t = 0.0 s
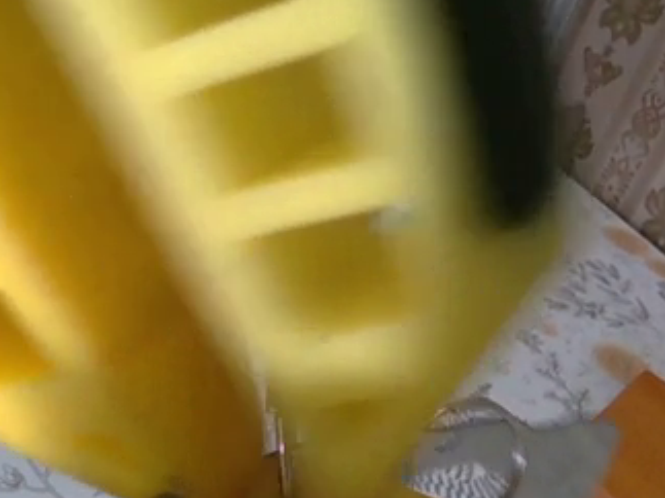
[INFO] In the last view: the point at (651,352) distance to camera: 55.7 cm.
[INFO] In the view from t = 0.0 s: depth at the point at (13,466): 33.8 cm.
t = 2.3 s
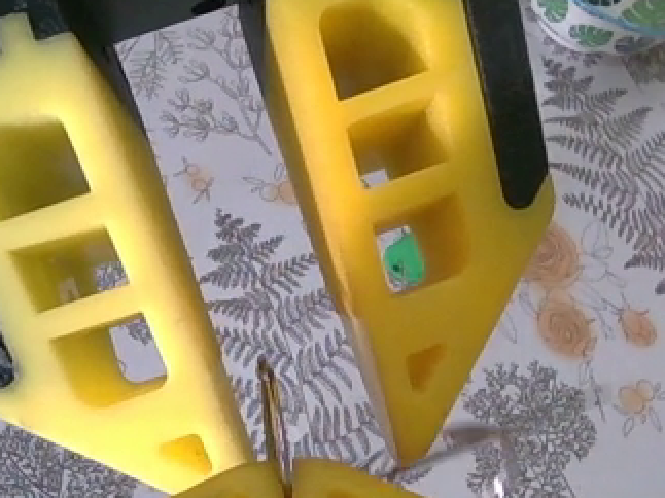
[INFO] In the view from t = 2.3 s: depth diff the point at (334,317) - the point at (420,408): 26.0 cm.
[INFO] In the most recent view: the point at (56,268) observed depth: 9.6 cm.
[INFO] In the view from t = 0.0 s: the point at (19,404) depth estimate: 6.3 cm.
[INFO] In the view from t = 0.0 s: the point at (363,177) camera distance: 4.6 cm.
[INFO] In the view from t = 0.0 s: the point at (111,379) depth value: 6.2 cm.
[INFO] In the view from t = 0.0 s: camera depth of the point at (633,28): 71.9 cm.
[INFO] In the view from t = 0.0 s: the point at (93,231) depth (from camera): 5.9 cm.
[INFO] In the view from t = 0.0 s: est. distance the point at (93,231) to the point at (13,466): 31.7 cm.
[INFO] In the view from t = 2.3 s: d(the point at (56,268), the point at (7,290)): 0.9 cm.
